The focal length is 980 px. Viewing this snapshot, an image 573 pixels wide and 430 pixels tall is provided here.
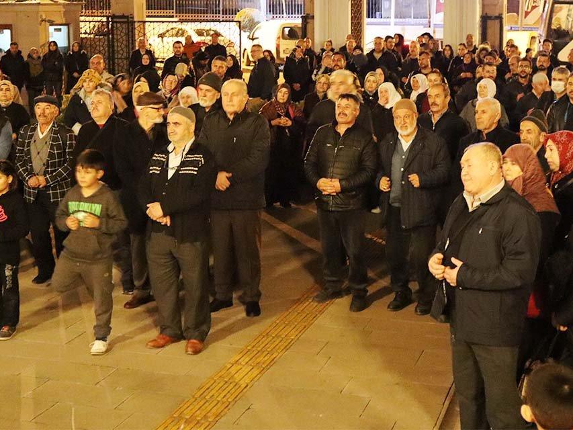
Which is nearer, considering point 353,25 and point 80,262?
point 80,262

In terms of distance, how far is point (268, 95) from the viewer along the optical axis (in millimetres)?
17760

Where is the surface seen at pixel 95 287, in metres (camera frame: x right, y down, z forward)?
(-1.46, 0.55, 7.52)

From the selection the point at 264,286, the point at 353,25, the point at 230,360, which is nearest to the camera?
the point at 230,360

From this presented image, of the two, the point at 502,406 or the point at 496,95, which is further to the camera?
the point at 496,95

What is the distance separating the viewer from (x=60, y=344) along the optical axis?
303 inches

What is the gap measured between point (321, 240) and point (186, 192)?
180 centimetres

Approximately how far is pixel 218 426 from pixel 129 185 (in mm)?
2940

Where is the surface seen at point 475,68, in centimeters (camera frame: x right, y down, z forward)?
(371, -289, 1913)

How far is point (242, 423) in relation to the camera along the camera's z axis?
20.1 feet

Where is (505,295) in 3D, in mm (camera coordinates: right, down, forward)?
(1188, 436, 5274)

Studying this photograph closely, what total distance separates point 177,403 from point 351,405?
1148 millimetres

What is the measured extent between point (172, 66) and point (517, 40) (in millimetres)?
16065

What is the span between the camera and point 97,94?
347 inches

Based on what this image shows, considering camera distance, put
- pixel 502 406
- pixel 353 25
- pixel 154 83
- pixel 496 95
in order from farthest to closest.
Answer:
pixel 353 25, pixel 154 83, pixel 496 95, pixel 502 406

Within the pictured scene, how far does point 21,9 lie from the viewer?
78.1 ft

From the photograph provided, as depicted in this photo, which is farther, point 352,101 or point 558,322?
point 352,101

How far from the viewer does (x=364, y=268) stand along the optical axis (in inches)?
339

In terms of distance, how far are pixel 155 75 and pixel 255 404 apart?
12.7m

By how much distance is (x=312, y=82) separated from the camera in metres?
19.7

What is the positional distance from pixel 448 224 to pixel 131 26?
23.6 meters

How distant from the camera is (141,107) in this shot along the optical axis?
27.1ft

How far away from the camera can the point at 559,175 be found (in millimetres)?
6624
